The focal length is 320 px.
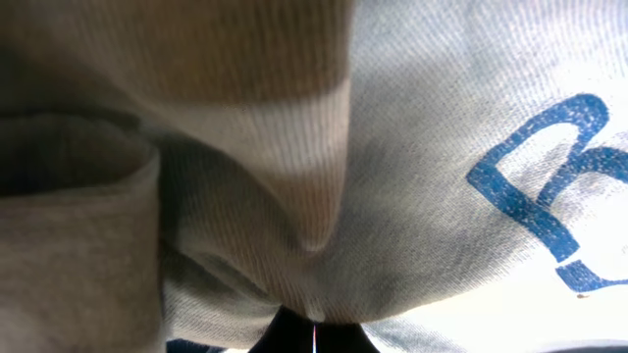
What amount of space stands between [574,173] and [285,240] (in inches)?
3.04

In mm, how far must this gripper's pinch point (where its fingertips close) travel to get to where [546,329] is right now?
94

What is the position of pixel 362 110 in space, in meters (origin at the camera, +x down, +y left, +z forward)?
(-0.016, -0.011, 0.075)

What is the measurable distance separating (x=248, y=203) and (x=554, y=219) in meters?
0.08

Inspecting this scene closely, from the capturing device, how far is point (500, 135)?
7.8 cm

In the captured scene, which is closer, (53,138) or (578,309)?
(53,138)

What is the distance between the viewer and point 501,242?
3.45 inches

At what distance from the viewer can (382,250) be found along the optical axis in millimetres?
87

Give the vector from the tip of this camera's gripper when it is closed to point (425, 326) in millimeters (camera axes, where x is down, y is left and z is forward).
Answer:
(18, -39, 15)

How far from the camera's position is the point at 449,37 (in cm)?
6.9

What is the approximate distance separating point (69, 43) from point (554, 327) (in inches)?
6.72

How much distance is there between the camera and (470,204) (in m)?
0.08

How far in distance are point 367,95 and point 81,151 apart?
0.07m

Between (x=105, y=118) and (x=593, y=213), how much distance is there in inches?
5.00

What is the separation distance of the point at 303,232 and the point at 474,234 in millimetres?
47

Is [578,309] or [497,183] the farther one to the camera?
[578,309]

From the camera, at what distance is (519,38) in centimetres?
6.9

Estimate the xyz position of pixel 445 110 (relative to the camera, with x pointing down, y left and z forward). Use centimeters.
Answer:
(-1.6, -3.1, 7.5)

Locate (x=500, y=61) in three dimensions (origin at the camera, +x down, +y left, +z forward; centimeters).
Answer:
(-2.6, -4.1, 7.1)

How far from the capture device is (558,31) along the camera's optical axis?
0.07 m

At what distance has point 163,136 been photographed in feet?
0.25

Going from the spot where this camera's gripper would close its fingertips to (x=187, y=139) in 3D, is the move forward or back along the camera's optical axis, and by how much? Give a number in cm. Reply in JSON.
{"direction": "back", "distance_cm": 1.9}

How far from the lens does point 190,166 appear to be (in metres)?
0.08

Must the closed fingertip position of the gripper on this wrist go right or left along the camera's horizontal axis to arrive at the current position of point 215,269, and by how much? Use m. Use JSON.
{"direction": "left", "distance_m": 0.027}
